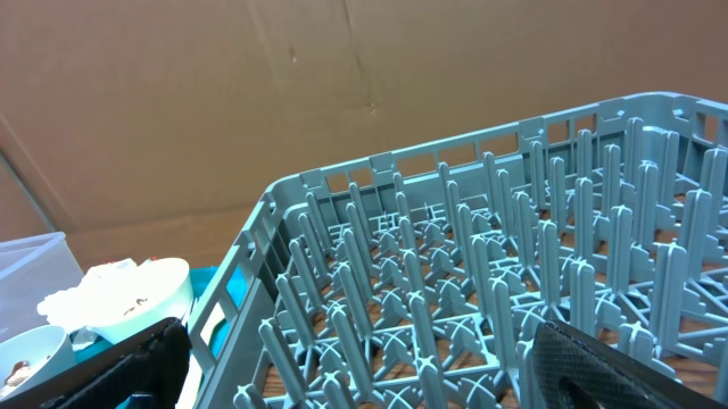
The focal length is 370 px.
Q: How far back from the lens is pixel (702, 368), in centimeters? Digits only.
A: 24.1
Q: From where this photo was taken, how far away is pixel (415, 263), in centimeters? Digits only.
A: 36.2
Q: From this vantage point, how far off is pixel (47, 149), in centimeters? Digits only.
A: 78.0
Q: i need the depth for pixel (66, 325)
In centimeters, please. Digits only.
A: 43.0
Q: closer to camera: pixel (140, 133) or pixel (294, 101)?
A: pixel (294, 101)
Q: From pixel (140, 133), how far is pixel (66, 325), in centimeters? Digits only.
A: 40.0
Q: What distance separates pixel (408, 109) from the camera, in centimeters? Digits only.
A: 57.5
